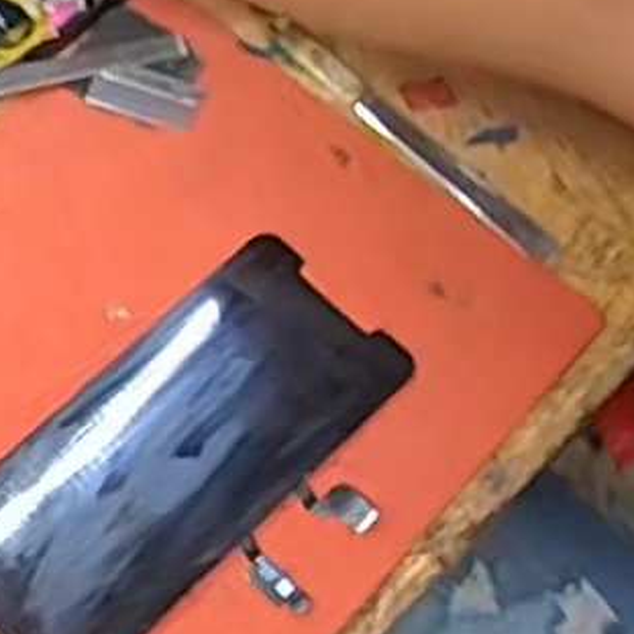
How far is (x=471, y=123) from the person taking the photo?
0.477m

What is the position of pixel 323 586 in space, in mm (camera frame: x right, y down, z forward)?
(1, 79, 410)

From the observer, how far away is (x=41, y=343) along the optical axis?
1.428ft

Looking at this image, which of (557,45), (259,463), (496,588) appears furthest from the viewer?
(496,588)

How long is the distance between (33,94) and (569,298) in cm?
19.5

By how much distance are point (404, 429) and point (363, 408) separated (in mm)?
14

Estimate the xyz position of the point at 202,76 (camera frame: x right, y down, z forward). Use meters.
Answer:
(-0.040, -0.085, 0.473)

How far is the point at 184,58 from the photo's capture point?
47.3 cm

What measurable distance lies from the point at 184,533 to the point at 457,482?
85mm

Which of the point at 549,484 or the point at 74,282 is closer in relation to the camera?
the point at 74,282

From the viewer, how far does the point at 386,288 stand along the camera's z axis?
449mm

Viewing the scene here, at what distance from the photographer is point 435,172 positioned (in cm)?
46.9

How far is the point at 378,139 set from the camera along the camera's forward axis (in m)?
0.472

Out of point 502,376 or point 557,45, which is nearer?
point 557,45

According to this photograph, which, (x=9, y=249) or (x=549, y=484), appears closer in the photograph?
(x=9, y=249)

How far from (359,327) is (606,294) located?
0.271 feet

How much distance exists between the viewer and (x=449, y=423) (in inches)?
17.05

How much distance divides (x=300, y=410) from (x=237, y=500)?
0.114ft

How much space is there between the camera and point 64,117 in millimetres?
463

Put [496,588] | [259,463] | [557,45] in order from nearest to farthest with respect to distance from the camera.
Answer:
[557,45] < [259,463] < [496,588]

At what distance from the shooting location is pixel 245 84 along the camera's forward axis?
0.472 metres

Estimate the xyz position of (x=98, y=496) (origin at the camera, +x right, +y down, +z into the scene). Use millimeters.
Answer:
(-67, 55, 417)

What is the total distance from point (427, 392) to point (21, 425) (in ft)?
0.421
